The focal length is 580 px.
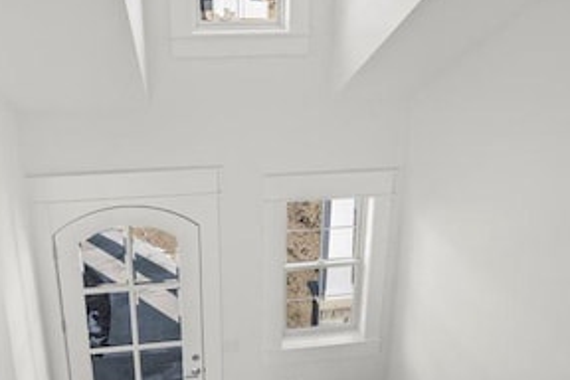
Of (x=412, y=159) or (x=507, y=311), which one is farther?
(x=412, y=159)

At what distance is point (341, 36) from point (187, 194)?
4.60ft

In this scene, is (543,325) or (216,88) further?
(216,88)

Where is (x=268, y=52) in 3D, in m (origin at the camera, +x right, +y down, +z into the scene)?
(-0.10, -0.82, 3.37)

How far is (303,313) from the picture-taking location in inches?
177

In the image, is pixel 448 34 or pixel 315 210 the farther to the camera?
pixel 315 210

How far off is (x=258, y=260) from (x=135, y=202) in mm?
928

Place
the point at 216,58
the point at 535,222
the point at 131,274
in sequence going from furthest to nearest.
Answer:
the point at 131,274
the point at 216,58
the point at 535,222

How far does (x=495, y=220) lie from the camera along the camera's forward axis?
3.00 m

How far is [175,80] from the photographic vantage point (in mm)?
3362

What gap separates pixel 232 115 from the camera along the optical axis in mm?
3672

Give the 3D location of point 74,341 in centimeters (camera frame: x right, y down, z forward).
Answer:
(-144, 102, 400)

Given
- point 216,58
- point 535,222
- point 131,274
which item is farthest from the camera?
point 131,274

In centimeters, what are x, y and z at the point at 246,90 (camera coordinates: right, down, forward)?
(-24, -62, 353)

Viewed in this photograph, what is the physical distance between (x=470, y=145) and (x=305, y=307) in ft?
6.26

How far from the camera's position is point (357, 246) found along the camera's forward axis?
4.35m

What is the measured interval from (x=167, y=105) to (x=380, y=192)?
5.19 feet

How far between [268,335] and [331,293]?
0.58 metres

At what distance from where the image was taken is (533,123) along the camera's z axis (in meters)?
2.62

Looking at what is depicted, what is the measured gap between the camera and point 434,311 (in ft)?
12.4

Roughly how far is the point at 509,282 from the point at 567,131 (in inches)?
33.4

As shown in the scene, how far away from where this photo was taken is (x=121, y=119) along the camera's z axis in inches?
138

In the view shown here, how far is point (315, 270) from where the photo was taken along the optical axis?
172 inches
